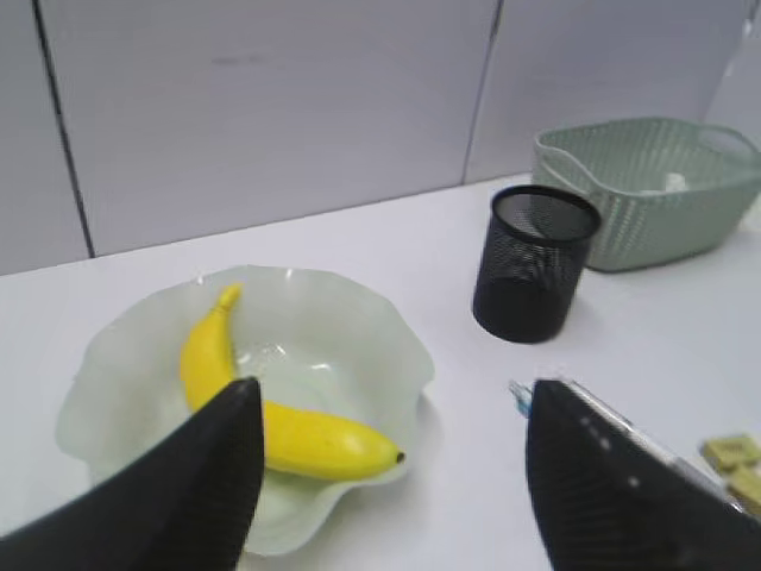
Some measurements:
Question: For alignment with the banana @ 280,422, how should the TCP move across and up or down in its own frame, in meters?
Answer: Left by 0.061 meters, down by 0.128 meters

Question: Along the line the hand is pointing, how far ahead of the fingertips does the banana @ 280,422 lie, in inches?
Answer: 7.0 inches

